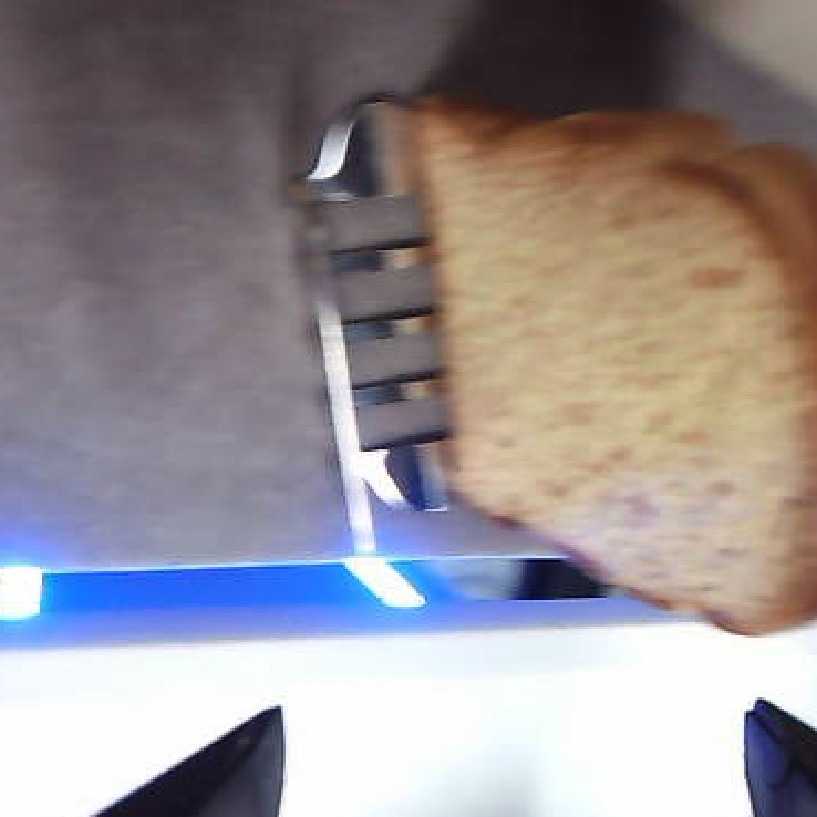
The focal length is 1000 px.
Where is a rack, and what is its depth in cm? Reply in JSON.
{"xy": [373, 311], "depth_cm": 28.2}
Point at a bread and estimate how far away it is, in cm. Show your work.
Pixel: (656, 357)
Edges: (647, 114), (647, 601)
Size in pixels = 601 − 114 = 487 px
True size ≈ 10.7 cm
Depth = focal length × true size / size in pixels = 1000 × 10.7 / 487 = 22.0 cm
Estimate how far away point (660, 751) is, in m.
0.401
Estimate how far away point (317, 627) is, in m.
0.319
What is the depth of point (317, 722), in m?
0.326
